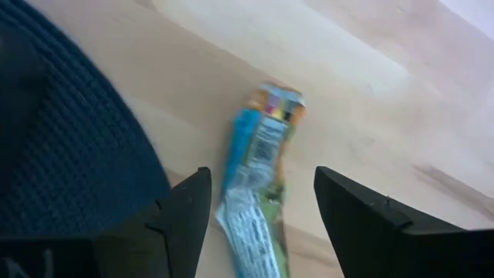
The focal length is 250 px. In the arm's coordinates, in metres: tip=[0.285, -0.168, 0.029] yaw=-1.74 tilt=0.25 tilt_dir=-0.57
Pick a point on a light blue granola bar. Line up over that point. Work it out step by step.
Light blue granola bar: pixel (255, 181)
Where the gripper would land: (262, 169)
Offset right in the picture ≈ -0.004 m
Offset up in the picture ≈ -0.006 m
Picture right, in the arm's axes = (cos(yaw), sin(yaw)) = (cos(-1.74), sin(-1.74)) = (-0.168, -0.986)
Picture up, in the arm's axes = (-sin(yaw), cos(yaw)) = (0.986, -0.168)
Move = offset right × picture right + offset up × picture up = -0.004 × (-0.168, -0.986) + (-0.006) × (0.986, -0.168) = (-0.005, 0.005) m
Target = tip + move = (0.285, -0.168) + (-0.005, 0.005) = (0.280, -0.163) m
Distance to move = √((-0.005)² + 0.005²) = 0.007 m
Already lined up (within 0.02 m)? 0.007 < 0.02, so yes
